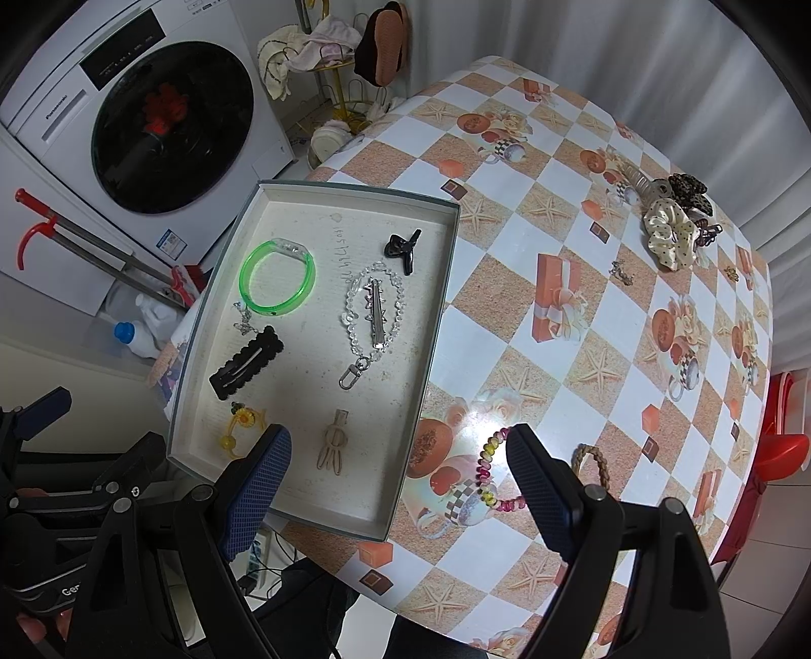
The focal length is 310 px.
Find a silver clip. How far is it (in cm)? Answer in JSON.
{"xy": [356, 369], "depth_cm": 25.9}
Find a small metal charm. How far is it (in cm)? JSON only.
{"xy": [373, 300], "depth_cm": 26.7}
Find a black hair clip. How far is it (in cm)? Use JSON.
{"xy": [263, 349], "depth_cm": 26.0}
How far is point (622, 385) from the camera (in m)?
0.25
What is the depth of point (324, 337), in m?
0.27
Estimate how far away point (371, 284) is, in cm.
27.0
